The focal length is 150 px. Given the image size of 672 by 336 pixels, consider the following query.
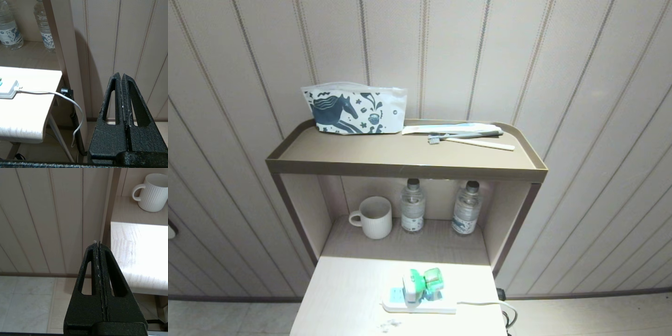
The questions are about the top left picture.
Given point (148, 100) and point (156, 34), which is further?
point (148, 100)

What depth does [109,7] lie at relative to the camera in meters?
0.532

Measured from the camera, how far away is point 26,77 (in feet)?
1.598

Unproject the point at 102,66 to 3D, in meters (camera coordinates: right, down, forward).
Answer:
(0.098, -0.092, 0.775)

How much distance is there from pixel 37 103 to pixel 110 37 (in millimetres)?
397

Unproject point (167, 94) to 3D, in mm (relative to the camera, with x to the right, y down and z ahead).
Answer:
(549, 72, 916)

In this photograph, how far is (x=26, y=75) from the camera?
1.614 feet

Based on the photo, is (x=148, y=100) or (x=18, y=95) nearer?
(x=18, y=95)

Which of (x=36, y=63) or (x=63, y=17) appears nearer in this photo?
(x=63, y=17)

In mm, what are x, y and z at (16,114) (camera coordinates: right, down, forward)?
(-169, 78, 410)

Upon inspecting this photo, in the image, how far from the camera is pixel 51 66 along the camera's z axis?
534 mm

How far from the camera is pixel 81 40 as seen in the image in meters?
0.662

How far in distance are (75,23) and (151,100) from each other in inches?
28.59

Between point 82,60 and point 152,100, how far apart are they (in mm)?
582

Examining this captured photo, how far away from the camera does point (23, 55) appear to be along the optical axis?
0.572 metres

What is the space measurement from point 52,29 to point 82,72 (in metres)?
0.454

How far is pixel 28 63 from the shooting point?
0.549 metres

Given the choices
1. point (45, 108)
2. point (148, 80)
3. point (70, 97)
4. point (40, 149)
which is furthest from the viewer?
point (40, 149)

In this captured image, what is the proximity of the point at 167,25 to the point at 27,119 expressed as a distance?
0.579 meters

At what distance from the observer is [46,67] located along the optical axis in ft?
1.734

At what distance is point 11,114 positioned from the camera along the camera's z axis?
0.411 m

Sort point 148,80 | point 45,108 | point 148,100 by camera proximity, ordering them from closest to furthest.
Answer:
point 45,108
point 148,80
point 148,100

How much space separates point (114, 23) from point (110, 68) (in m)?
0.258
